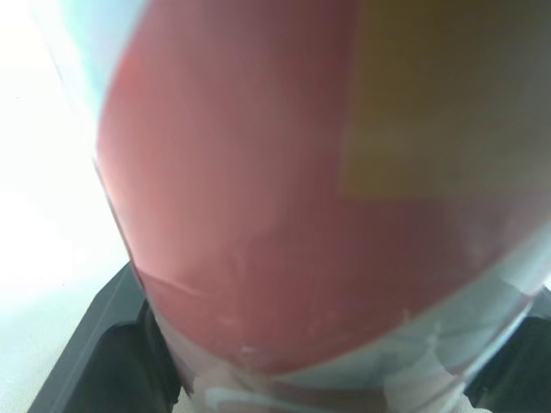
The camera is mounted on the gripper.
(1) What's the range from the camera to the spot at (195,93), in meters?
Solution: It's roughly 0.048 meters from the lens.
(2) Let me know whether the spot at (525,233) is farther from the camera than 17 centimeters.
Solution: No.
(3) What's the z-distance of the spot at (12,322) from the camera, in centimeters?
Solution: 10.3 centimeters or so.
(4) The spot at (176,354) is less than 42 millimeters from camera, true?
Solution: No.
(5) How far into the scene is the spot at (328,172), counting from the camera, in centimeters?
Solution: Estimated at 4.7 centimeters.
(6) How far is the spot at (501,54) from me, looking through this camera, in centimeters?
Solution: That's 4.5 centimeters.
